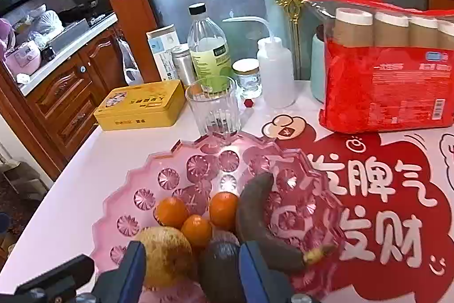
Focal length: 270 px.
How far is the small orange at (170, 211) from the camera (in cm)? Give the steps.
Real span ≈ 4.1 cm
Edges: (156, 208), (188, 215)
Span in the image = sqrt((188 - 156)^2 + (215 - 208)^2) = 33 px
Depth = focal length * real span / span in the image = 270 * 4.1 / 33 = 33.5 cm
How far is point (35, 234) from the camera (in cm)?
43.4
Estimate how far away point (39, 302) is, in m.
0.099
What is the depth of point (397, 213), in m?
0.284
